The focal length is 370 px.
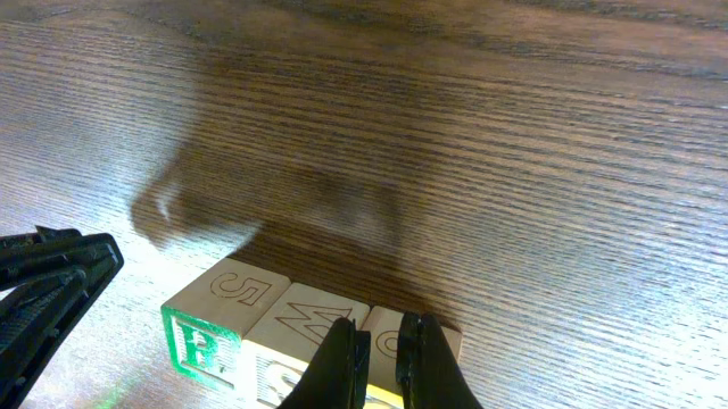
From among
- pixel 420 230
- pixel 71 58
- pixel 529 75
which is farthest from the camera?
pixel 71 58

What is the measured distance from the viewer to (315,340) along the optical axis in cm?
11.0

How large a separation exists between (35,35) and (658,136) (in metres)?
0.195

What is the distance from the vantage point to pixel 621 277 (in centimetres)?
9.3

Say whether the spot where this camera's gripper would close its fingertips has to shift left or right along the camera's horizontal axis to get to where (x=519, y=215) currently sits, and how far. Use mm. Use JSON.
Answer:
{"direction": "right", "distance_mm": 42}

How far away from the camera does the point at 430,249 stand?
0.358 feet

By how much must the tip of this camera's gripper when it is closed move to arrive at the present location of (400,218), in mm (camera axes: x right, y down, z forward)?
(12, -30, 14)

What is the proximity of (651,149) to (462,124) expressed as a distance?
4.1 centimetres

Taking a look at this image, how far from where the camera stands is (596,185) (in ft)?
0.286

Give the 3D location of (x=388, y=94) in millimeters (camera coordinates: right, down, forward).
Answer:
(7, -28, 96)

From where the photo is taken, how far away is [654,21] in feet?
0.238

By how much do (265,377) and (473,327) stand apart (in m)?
0.065

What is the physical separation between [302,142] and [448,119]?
0.143 feet

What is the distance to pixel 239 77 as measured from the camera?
110mm

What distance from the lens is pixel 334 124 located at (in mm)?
105

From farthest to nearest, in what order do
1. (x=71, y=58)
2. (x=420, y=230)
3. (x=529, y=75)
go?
(x=71, y=58), (x=420, y=230), (x=529, y=75)

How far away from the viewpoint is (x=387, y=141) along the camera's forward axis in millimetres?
101

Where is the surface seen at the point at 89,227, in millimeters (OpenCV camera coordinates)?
(-123, 11, 166)

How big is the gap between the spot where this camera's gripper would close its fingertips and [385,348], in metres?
0.017

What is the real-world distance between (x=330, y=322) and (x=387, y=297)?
20 mm

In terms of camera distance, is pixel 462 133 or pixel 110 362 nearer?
pixel 462 133

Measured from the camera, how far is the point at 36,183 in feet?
0.547

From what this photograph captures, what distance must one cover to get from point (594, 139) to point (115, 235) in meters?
0.181

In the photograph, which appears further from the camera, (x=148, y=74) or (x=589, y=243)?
(x=148, y=74)

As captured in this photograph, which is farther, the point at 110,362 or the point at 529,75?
the point at 110,362

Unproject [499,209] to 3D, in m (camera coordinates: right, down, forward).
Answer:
(0.037, 0.002, 0.097)

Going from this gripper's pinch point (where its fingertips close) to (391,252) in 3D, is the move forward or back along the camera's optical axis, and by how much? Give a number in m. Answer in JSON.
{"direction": "forward", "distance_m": 0.019}
